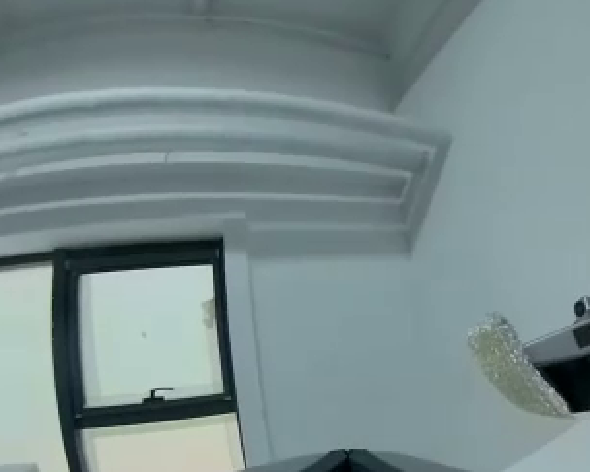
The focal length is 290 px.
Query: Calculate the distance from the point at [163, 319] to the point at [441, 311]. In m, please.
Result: 1.5
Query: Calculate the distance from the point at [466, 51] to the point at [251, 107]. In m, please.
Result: 1.1
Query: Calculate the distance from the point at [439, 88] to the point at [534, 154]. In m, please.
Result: 0.7
